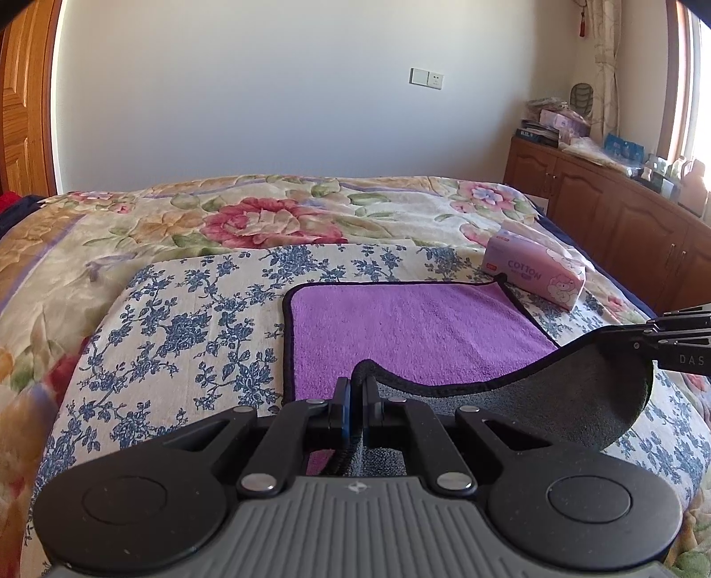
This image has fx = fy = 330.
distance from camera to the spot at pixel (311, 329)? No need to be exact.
Approx. 0.3 meters.
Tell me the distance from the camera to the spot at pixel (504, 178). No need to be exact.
Approx. 1.7 meters.
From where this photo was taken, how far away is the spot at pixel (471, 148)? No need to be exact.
Approx. 1.6 meters.
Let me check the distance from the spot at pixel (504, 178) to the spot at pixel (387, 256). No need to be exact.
Approx. 1.6 meters.
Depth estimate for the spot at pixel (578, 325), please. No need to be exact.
Approx. 0.4 meters.
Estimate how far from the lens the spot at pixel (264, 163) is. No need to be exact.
Approx. 1.4 meters.
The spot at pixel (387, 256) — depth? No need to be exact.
Approx. 0.5 meters.
